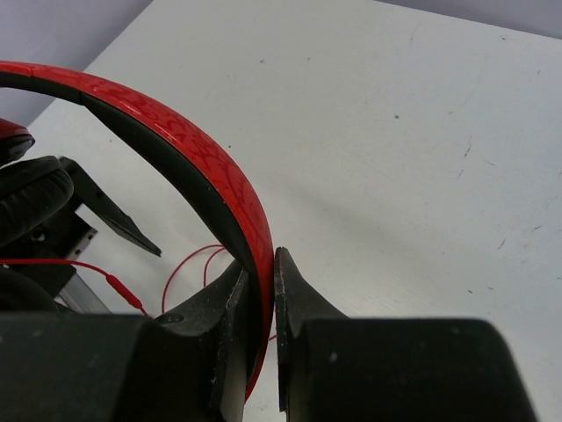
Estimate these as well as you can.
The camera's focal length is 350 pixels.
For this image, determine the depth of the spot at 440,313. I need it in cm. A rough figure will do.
39 centimetres

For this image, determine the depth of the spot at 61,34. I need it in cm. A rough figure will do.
76 centimetres

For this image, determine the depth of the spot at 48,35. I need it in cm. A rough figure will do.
75 centimetres

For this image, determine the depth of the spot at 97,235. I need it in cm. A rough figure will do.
58 centimetres

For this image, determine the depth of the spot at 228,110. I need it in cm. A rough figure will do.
61 centimetres

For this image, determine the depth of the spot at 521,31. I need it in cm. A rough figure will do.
52 centimetres

